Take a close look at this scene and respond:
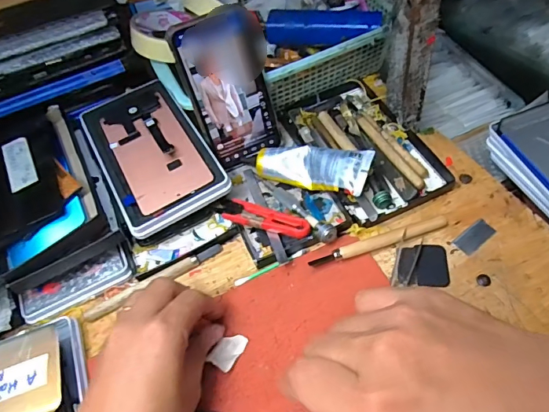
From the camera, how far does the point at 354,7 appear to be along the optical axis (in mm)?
507

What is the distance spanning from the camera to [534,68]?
0.619m

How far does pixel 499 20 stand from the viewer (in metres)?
0.712

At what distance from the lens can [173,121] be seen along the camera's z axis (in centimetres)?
45.6

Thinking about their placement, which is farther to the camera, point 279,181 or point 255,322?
point 279,181

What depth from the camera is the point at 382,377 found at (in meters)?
0.189

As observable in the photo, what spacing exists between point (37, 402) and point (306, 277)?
0.221 metres

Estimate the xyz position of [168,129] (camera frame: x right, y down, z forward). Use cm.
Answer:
(-10.8, -7.8, 44.8)

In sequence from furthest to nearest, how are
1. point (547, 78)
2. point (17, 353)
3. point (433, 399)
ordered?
point (547, 78) > point (17, 353) > point (433, 399)

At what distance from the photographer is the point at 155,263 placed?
413mm

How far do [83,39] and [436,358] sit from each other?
0.428 m

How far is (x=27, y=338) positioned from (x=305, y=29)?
40.5 cm

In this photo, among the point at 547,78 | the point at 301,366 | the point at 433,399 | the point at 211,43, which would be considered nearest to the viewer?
the point at 433,399

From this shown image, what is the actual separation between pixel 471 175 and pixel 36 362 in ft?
1.348

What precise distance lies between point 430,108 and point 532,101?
12.8 centimetres

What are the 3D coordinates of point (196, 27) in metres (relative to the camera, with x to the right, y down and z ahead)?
(-0.069, -0.158, 0.389)

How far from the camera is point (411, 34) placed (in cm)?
38.4

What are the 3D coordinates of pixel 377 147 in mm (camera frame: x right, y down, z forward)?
(104, -59, 440)

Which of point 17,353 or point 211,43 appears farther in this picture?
point 211,43

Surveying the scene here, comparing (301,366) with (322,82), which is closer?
(301,366)

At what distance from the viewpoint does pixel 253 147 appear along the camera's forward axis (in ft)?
1.513

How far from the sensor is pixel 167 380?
10.92 inches

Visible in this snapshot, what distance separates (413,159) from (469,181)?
0.056 metres
